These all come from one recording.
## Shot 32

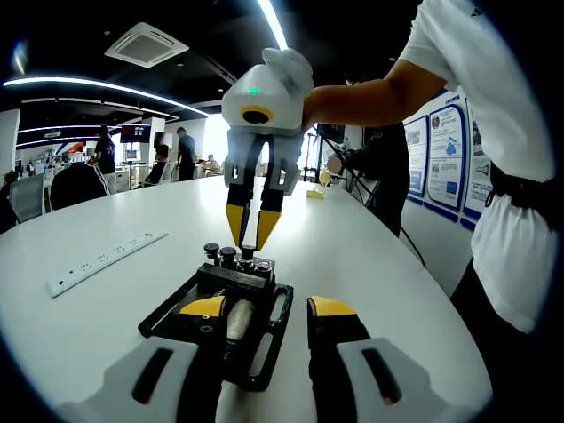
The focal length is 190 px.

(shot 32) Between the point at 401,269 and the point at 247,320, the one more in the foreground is the point at 247,320.
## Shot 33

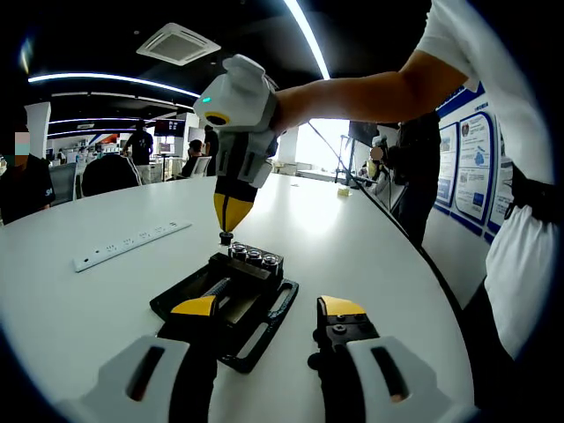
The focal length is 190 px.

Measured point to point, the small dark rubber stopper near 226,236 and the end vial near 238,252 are 1.0 inches apart.
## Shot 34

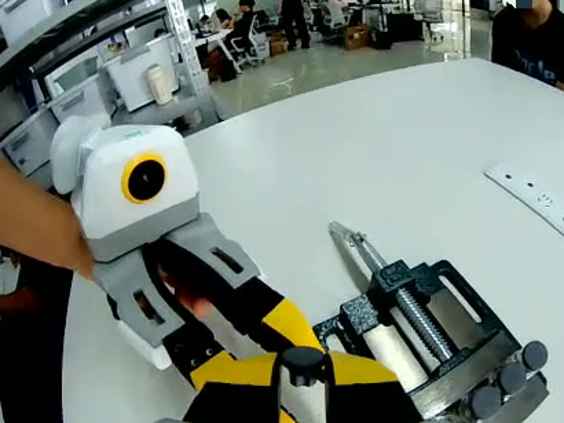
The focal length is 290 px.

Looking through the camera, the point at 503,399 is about 3.9 inches away.
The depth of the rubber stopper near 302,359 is 4.4 inches.
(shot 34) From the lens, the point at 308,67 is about 134.5 inches away.
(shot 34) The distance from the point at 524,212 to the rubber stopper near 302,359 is 12.0 inches.
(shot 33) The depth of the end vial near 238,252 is 9.1 inches.
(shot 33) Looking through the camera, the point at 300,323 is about 7.4 inches away.
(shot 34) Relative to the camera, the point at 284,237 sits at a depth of 12.1 inches.
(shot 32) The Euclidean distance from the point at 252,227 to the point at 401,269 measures 14.4 inches.
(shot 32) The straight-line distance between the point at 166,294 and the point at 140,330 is 2.9 inches.
